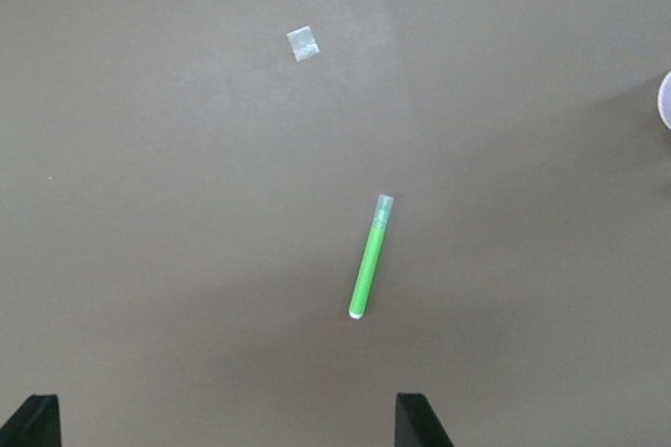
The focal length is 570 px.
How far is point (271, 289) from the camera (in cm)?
60.0
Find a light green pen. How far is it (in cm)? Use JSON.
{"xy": [375, 236], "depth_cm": 58.1}
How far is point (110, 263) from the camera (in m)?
0.610
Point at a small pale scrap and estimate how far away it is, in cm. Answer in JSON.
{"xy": [301, 38], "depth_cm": 57.6}
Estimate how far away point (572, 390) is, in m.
0.587
